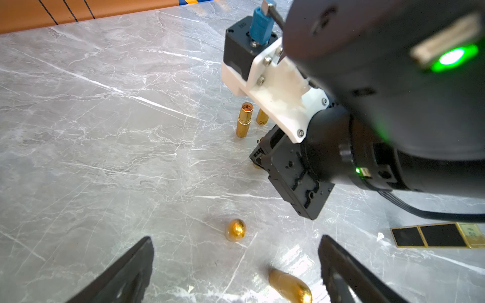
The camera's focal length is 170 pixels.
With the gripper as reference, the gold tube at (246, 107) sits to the right.
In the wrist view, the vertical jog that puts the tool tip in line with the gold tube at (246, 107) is 2.9 centimeters up.
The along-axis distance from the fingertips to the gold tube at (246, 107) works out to 16.7 centimeters.
